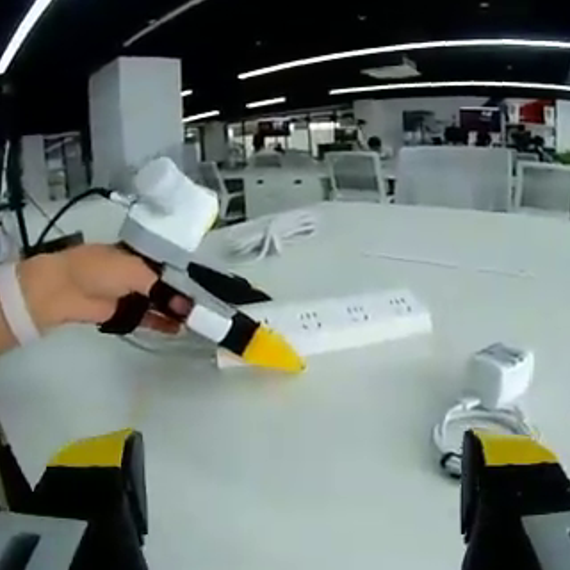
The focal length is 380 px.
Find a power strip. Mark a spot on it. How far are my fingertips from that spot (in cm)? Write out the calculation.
Where the fingertips would meet: pixel (333, 428), depth ≈ 12.8 cm
Power strip: pixel (321, 326), depth ≈ 33.6 cm
Ahead = object depth - fingertip depth = 33.6 - 12.8 = 20.8 cm
Right of the fingertips ≈ 0.6 cm
Down from the fingertips ≈ -0.9 cm
Distance = √(ahead² + right² + down²) = √(20.8² + 0.6² + (-0.9)²) = 20.8 cm
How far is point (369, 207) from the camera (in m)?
1.149
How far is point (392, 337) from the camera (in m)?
0.352
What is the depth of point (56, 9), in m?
2.570
